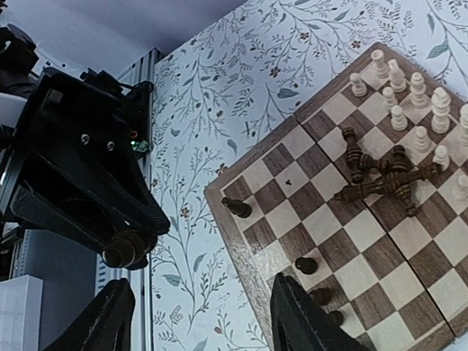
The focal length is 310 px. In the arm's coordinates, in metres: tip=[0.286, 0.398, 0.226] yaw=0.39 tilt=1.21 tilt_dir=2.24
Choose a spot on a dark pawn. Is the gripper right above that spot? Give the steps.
Dark pawn: pixel (239, 209)
Spot straight below the gripper: (335, 308)
Offset right in the picture ≈ -0.074 m
Offset up in the picture ≈ 0.115 m
Picture right, in the arm's axes = (cos(yaw), sin(yaw)) = (cos(0.39), sin(0.39)) = (0.925, 0.380)
Picture up, in the arm's axes = (-sin(yaw), cos(yaw)) = (-0.380, 0.925)
Move = offset right * picture right + offset up * picture up = -0.074 * (0.925, 0.380) + 0.115 * (-0.380, 0.925) = (-0.112, 0.078) m
Target = tip + move = (0.286, 0.398) + (-0.112, 0.078) = (0.174, 0.476) m
Distance to move = sqrt((-0.112)^2 + 0.078^2) = 0.136 m
Lined up (within 0.02 m)? 0.136 >= 0.02, so no
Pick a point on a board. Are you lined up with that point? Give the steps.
Board: pixel (403, 274)
Spot straight below the gripper: (335, 308)
Offset right in the picture ≈ 0.063 m
Offset up in the picture ≈ 0.012 m
Picture right, in the arm's axes = (cos(yaw), sin(yaw)) = (cos(0.39), sin(0.39)) = (0.925, 0.380)
Picture up, in the arm's axes = (-sin(yaw), cos(yaw)) = (-0.380, 0.925)
Move = offset right * picture right + offset up * picture up = 0.063 * (0.925, 0.380) + 0.012 * (-0.380, 0.925) = (0.054, 0.035) m
Target = tip + move = (0.286, 0.398) + (0.054, 0.035) = (0.340, 0.433) m
Distance to move = sqrt(0.054^2 + 0.035^2) = 0.064 m
Lined up (within 0.02 m)? 0.064 >= 0.02, so no
